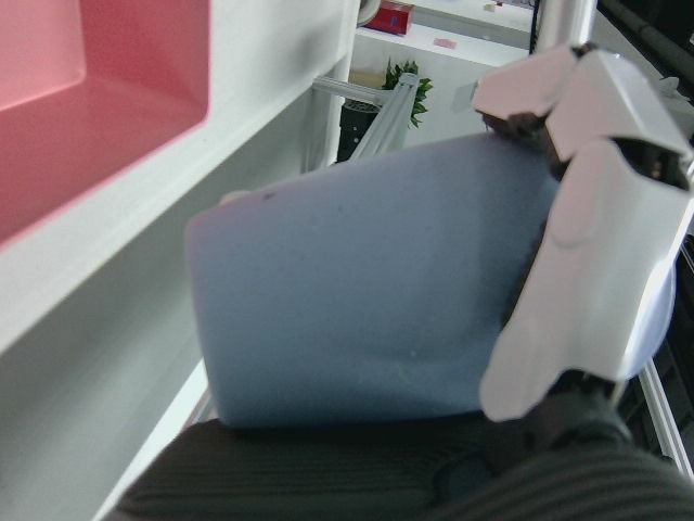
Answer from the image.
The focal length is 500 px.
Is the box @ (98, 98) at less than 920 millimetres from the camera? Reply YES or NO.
YES.
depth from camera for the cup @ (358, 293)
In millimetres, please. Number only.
104
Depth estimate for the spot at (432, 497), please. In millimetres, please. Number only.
75
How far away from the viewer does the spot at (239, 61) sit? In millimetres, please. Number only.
656
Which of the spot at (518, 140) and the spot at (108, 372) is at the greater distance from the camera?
spot at (108, 372)
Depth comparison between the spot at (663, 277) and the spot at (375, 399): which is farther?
spot at (375, 399)
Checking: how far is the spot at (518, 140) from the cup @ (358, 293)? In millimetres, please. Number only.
48
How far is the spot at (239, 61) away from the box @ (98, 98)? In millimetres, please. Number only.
316
